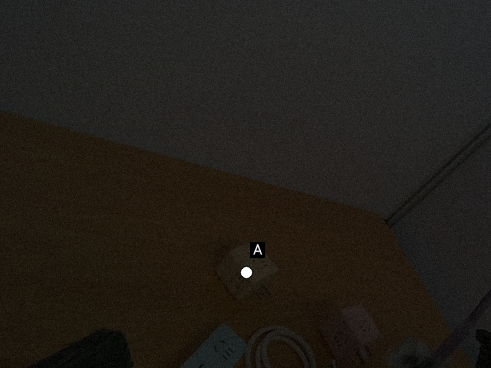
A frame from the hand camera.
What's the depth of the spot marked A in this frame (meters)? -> 0.491 m
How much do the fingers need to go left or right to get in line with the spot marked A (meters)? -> left by 0.073 m
